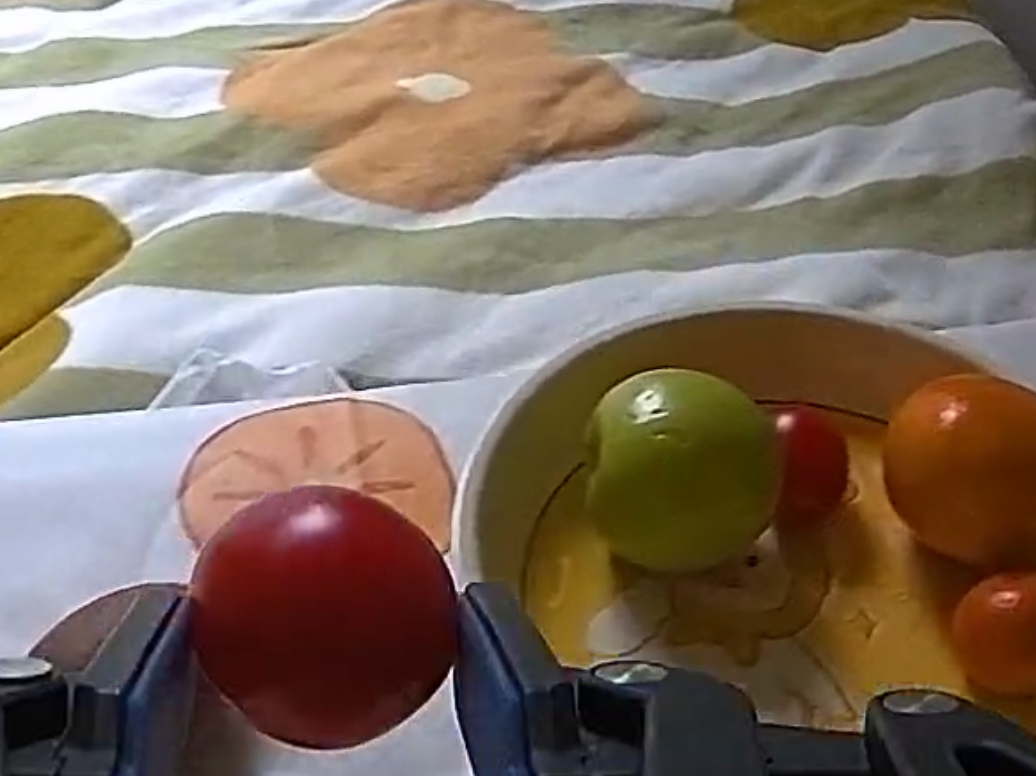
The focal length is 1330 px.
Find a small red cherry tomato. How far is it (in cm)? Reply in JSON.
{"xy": [324, 609], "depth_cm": 14.1}
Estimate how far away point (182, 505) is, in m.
0.400
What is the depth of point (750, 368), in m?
0.409
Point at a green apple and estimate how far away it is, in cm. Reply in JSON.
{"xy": [679, 450], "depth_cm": 34.0}
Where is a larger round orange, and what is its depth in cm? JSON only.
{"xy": [985, 466], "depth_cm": 32.9}
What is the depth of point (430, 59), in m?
0.983
